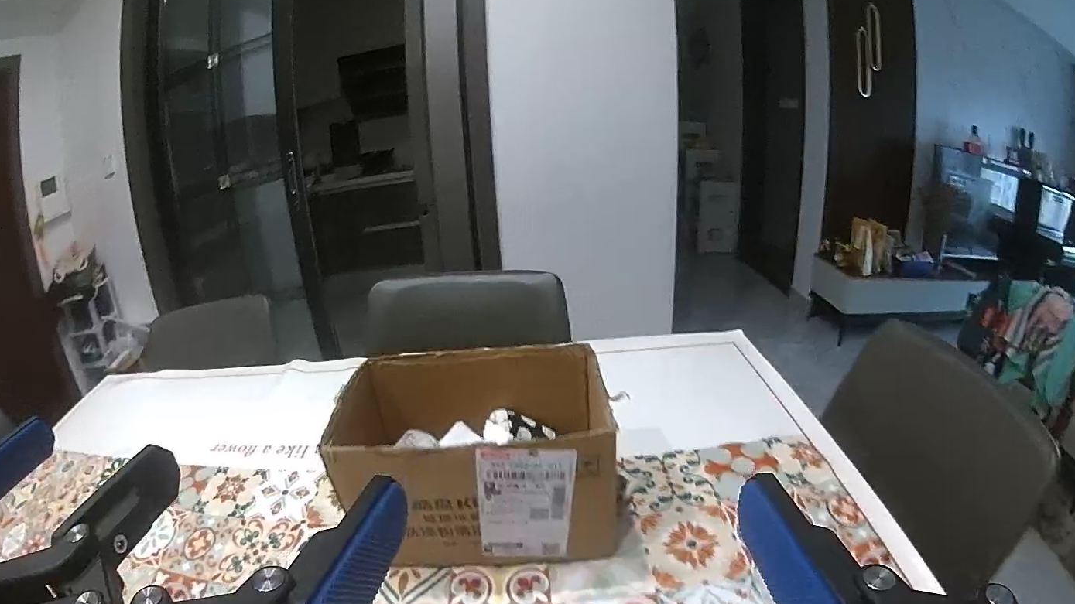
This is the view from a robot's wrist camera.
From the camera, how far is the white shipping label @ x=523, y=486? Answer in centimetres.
Depth: 35.0 centimetres.

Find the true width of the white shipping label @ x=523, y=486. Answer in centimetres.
Somewhere near 7.3 centimetres.

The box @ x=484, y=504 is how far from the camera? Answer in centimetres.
35.6 centimetres or so.

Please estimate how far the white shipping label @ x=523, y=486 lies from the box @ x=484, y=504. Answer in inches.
Somewhere around 1.4 inches.

